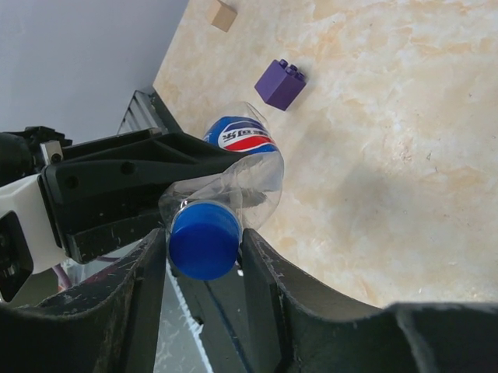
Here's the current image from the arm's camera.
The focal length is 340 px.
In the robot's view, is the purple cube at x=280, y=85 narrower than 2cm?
No.
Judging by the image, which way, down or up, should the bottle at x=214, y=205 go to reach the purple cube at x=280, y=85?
Up.
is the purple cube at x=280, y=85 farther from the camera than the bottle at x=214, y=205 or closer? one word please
Farther.
